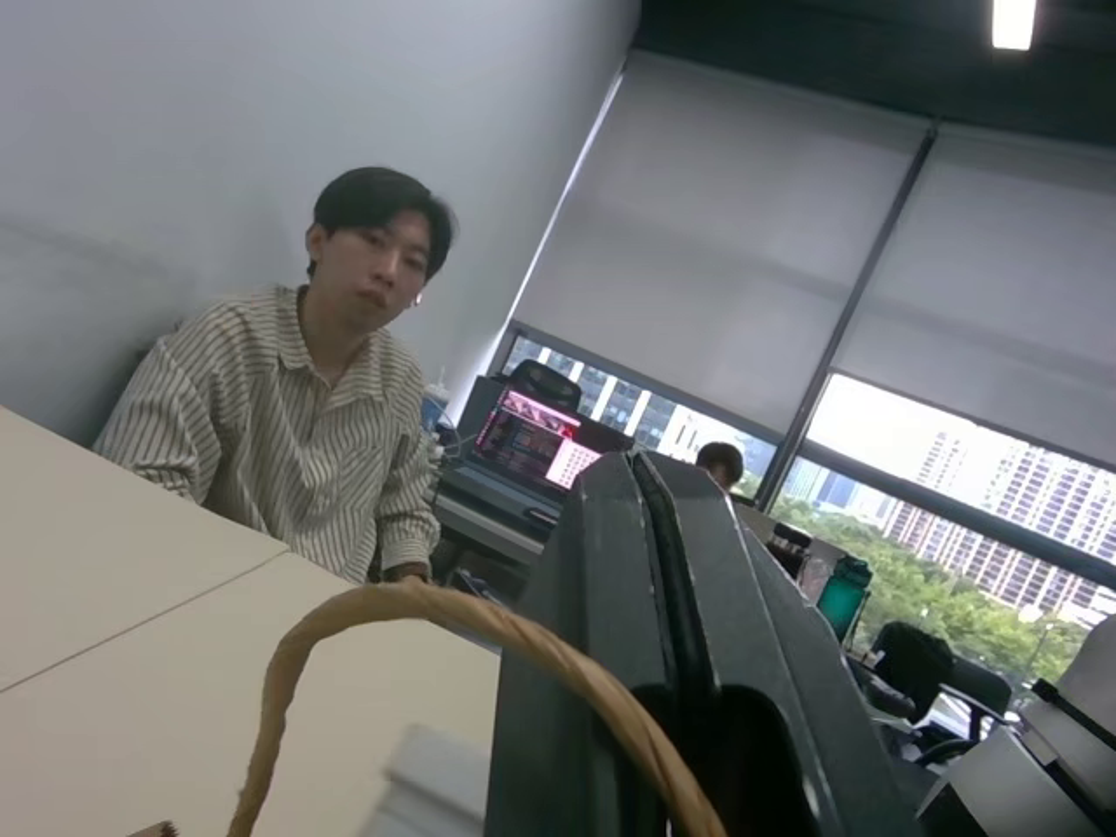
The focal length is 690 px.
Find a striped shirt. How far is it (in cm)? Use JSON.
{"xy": [227, 417], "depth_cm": 90.0}
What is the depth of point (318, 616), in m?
0.075
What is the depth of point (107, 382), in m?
0.945
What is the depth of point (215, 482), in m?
0.936
